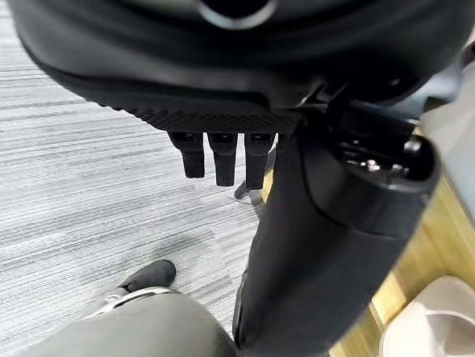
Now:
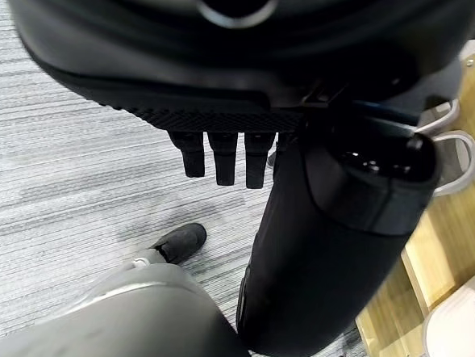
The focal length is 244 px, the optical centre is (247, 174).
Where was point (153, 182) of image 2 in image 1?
[120, 221]
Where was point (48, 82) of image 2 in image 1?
[17, 129]
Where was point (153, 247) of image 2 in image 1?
[121, 287]
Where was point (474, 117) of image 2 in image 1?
hidden
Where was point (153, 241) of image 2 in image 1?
[119, 281]
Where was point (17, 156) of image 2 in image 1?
out of view
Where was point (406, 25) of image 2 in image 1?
on the gripper
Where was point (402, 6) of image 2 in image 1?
on the gripper
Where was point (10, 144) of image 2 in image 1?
out of view
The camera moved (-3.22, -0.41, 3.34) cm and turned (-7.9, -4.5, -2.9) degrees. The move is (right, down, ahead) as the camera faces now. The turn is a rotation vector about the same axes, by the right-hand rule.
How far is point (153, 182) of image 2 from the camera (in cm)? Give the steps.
Match in image 1: (120, 221)
Lens distortion: small
Without the rotation = (120, 221) rotated by (7.9, 4.5, 2.9) degrees = (144, 180)
Parallax in x = 144 - 153 = -9 px, too small to triangulate
Depth ≈ 52.3 cm
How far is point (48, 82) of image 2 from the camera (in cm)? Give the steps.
Match in image 1: (17, 129)
Lens distortion: small
Without the rotation = (17, 129) rotated by (7.9, 4.5, 2.9) degrees = (46, 86)
Parallax in y = 86 - 82 = 4 px, too small to triangulate
Depth ≈ 49.8 cm
